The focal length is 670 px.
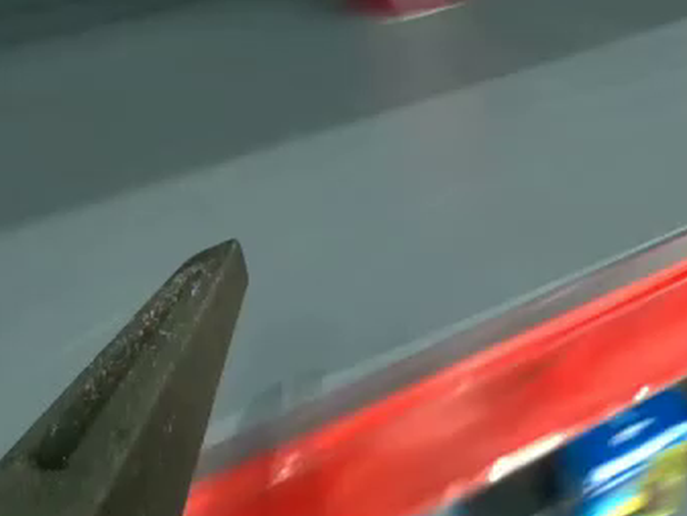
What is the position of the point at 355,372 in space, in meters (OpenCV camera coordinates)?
(0.004, 0.032, 0.184)

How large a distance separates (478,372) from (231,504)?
0.247 ft

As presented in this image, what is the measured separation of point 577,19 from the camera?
0.31 meters

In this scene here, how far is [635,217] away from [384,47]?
0.505ft

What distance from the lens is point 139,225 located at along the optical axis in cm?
24.4

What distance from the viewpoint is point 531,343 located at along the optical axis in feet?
0.62

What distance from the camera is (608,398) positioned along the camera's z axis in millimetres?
212

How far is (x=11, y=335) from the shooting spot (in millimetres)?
217

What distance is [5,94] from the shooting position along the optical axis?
12.63 inches

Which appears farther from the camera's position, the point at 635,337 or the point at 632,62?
the point at 632,62

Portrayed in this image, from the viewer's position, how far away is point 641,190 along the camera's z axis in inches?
8.66

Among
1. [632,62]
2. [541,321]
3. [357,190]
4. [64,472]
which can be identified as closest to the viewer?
[64,472]

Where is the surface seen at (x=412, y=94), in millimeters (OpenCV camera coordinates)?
(30, -68, 283)

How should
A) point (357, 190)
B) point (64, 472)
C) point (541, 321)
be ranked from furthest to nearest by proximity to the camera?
point (357, 190), point (541, 321), point (64, 472)

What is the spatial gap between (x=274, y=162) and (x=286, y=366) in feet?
0.32

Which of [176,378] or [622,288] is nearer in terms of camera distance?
[176,378]

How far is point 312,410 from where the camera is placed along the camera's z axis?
178mm

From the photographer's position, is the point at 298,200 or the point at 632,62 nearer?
the point at 298,200

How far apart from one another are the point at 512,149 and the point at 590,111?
4.1 cm

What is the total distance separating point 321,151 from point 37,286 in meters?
0.11

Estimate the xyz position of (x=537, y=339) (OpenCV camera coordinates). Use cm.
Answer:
(5.7, 2.4, 19.0)

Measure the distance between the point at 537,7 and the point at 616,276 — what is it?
0.18m

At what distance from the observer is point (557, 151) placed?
24.1 centimetres
